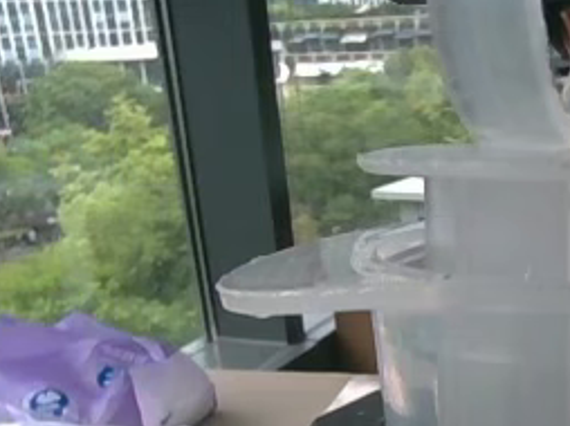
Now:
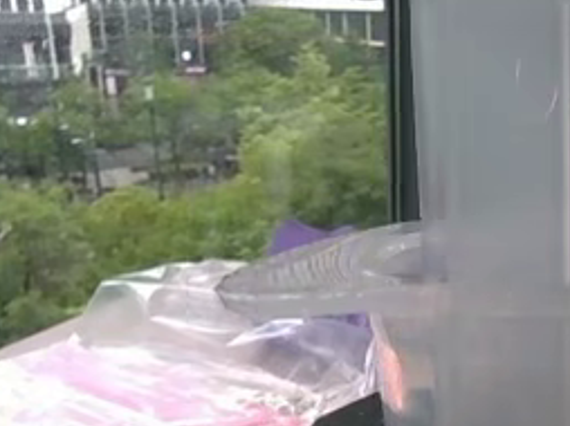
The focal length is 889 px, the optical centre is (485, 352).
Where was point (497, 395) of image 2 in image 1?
moved
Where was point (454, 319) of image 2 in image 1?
moved
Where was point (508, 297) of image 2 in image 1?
moved
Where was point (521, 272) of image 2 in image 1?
moved
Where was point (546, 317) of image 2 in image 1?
moved
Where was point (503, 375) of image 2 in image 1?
moved
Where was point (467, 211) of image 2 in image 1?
moved
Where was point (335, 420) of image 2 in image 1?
on the gripper
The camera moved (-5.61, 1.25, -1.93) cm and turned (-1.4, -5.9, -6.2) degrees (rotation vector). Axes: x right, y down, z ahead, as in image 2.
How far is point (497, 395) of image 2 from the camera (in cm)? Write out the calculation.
Match in image 1: it moved, so can't triangulate
Depth by eye: about 7.0 cm
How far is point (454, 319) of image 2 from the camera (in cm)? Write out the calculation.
Match in image 1: it moved, so can't triangulate
Depth by eye: about 7.1 cm
